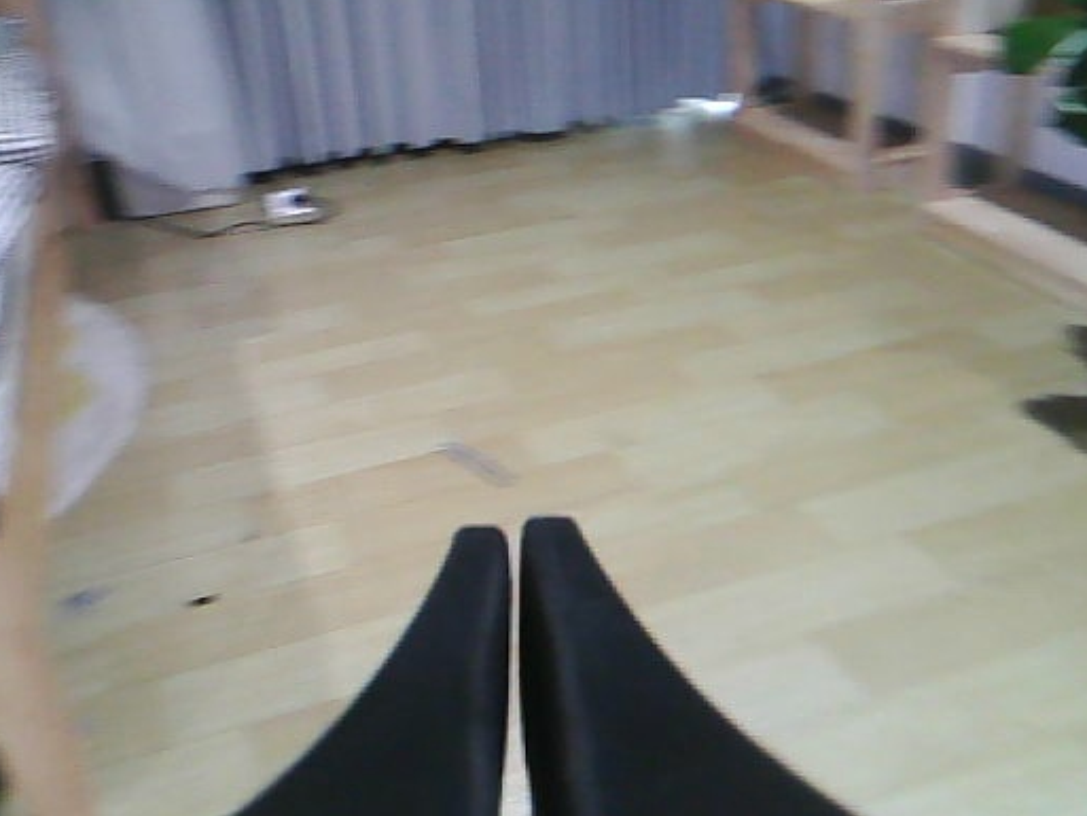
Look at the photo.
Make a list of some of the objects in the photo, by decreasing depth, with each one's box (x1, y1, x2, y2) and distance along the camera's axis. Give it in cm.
1. wooden shelf: [733, 104, 858, 172]; 326.5 cm
2. white power strip: [261, 187, 326, 223]; 300.9 cm

